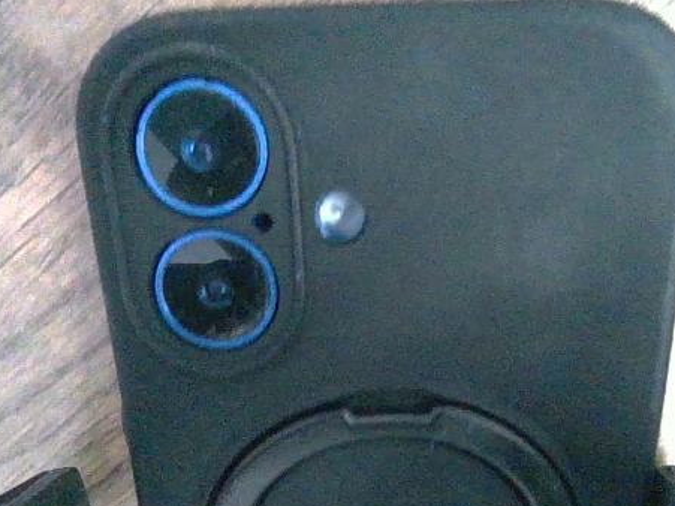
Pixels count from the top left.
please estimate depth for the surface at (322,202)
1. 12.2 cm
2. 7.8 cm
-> 2. 7.8 cm
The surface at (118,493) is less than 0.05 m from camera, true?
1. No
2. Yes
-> 1. No
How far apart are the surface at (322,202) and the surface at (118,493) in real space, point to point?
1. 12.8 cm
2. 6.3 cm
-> 2. 6.3 cm
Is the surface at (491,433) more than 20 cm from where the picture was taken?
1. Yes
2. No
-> 2. No
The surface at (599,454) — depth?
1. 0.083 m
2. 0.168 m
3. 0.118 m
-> 1. 0.083 m
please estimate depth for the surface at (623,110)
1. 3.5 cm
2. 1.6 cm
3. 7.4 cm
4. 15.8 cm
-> 3. 7.4 cm
